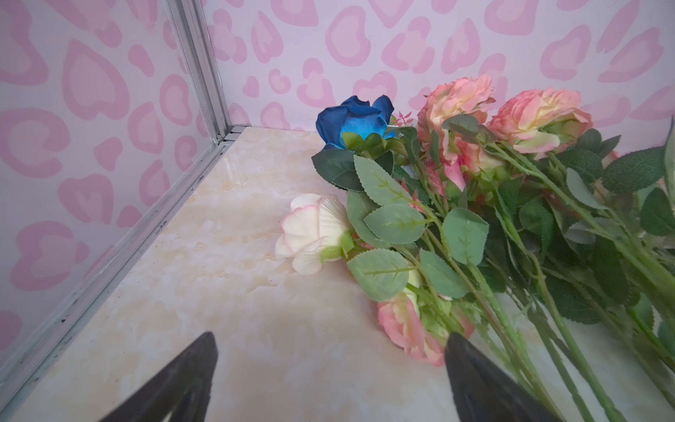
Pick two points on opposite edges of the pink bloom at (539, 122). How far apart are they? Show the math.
True size ≈ 6.0 cm
Edges: (527, 91), (550, 150)
Size in pixels = √((550 - 527)² + (150 - 91)²) = 63 px
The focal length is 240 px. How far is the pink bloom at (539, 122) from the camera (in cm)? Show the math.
Depth = focal length · true size / size in pixels = 240 · 6.0 / 63 = 22.9 cm
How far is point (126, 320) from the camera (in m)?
0.197
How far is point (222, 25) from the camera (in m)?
0.374
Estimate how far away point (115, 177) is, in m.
0.294
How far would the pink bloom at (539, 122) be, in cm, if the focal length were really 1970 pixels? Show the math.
Depth = focal length · true size / size in pixels = 1970 · 6.0 / 63 = 187.6 cm
